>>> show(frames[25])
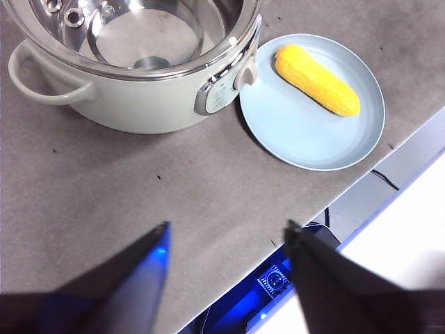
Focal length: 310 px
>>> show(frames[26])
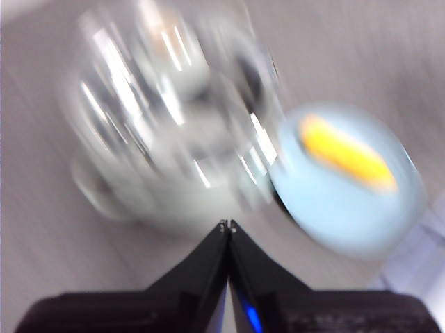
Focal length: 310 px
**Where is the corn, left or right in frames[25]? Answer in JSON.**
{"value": "right"}

